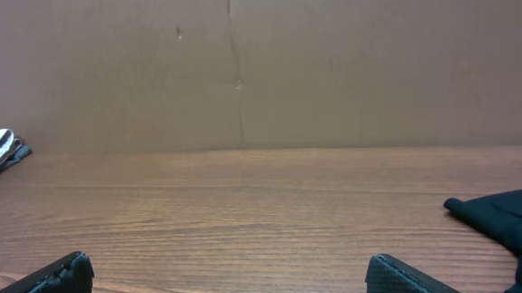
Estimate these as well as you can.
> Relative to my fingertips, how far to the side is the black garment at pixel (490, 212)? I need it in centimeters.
31.7 cm to the right
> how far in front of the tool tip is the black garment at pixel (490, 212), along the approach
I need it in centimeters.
roughly 22.8 cm
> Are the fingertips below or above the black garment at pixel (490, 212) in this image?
below
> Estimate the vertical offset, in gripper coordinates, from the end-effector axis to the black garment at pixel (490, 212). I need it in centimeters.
13.4 cm down
